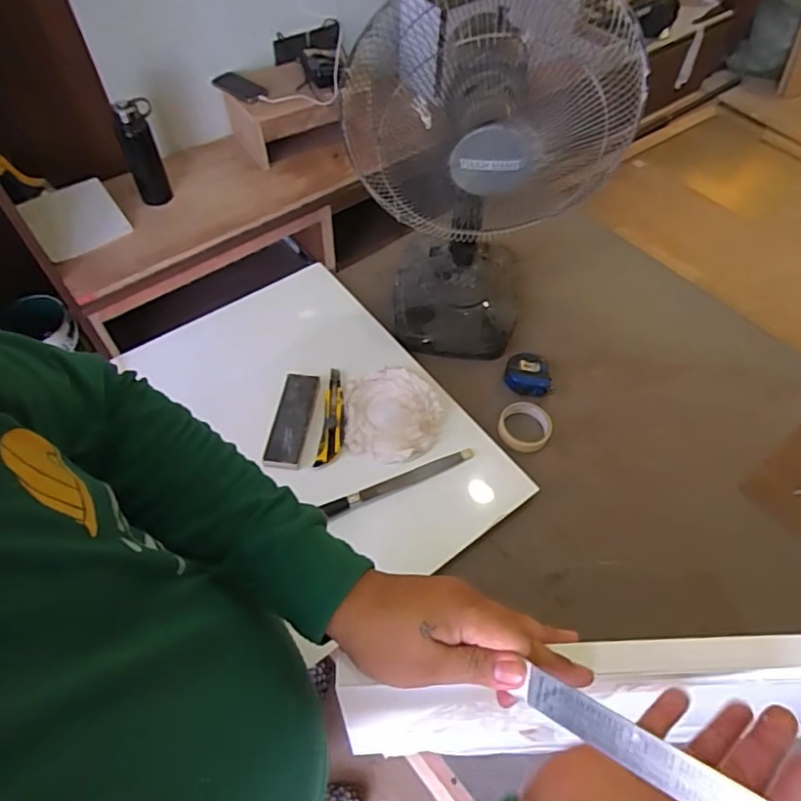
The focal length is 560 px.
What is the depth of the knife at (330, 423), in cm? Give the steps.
Opposite edges: (339, 370), (322, 465)
Real size parallel to the image plane ≈ 16.5 cm
Size in pixels = √((339 - 322)² + (465 - 370)²) = 97 px
Depth = focal length · real size / size in pixels = 560 · 16.5 / 97 = 95.3 cm
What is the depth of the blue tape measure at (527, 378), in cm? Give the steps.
Opposite edges: (503, 379), (552, 379)
Real size parallel to the image plane ≈ 9.1 cm
Size in pixels = 552 - 503 = 49 px
Depth = focal length · real size / size in pixels = 560 · 9.1 / 49 = 104.0 cm
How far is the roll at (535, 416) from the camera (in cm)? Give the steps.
Opposite edges: (497, 427), (552, 427)
Real size parallel to the image plane ≈ 9.8 cm
Size in pixels = 552 - 497 = 55 px
Depth = focal length · real size / size in pixels = 560 · 9.8 / 55 = 99.8 cm
